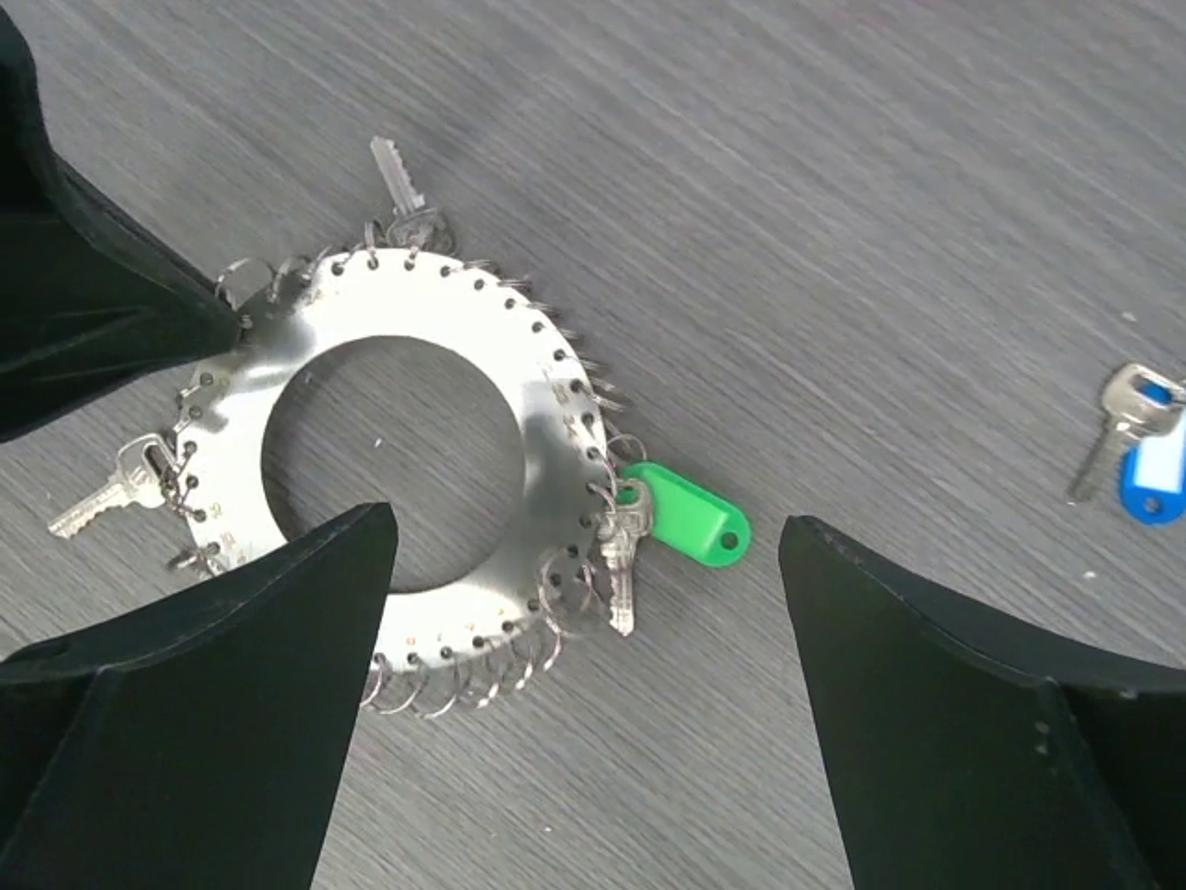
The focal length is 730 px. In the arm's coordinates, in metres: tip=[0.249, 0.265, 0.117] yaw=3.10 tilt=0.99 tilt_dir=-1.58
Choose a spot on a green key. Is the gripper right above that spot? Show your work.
Green key: pixel (697, 523)
Where the gripper would land: (599, 530)
Gap right in the image: about 0.033 m
Gap up in the image: about 0.002 m
Image right, in the arm's axes = (cos(yaw), sin(yaw)) = (cos(3.10), sin(3.10)) = (-0.999, 0.042)
Image up, in the arm's axes = (-sin(yaw), cos(yaw)) = (-0.042, -0.999)
Move = gap right * image right + gap up * image up = 0.033 * (-0.999, 0.042) + 0.002 * (-0.042, -0.999) = (-0.033, -0.001) m
New position = tip + move = (0.249, 0.265) + (-0.033, -0.001) = (0.216, 0.264) m
Distance to move = sqrt((-0.033)^2 + (-0.001)^2) = 0.033 m
Lined up (within 0.02 m)? 0.033 >= 0.02, so no
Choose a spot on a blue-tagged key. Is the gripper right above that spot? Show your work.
Blue-tagged key: pixel (1155, 464)
Where the gripper would land: (599, 530)
Gap right in the image: about 0.189 m
Gap up in the image: about 0.024 m
Image right, in the arm's axes = (cos(yaw), sin(yaw)) = (cos(3.10), sin(3.10)) = (-0.999, 0.042)
Image up, in the arm's axes = (-sin(yaw), cos(yaw)) = (-0.042, -0.999)
Move = gap right * image right + gap up * image up = 0.189 * (-0.999, 0.042) + 0.024 * (-0.042, -0.999) = (-0.190, -0.016) m
New position = tip + move = (0.249, 0.265) + (-0.190, -0.016) = (0.059, 0.249) m
Distance to move = sqrt((-0.190)^2 + (-0.016)^2) = 0.191 m
Lined up (within 0.02 m)? 0.191 >= 0.02, so no
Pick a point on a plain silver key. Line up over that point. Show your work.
Plain silver key: pixel (1135, 412)
Where the gripper would land: (599, 530)
Gap right in the image: about 0.183 m
Gap up in the image: about 0.042 m
Image right, in the arm's axes = (cos(yaw), sin(yaw)) = (cos(3.10), sin(3.10)) = (-0.999, 0.042)
Image up, in the arm's axes = (-sin(yaw), cos(yaw)) = (-0.042, -0.999)
Move = gap right * image right + gap up * image up = 0.183 * (-0.999, 0.042) + 0.042 * (-0.042, -0.999) = (-0.185, -0.034) m
New position = tip + move = (0.249, 0.265) + (-0.185, -0.034) = (0.064, 0.231) m
Distance to move = sqrt((-0.185)^2 + (-0.034)^2) = 0.188 m
Lined up before the move (within 0.02 m)? 0.188 >= 0.02, so no
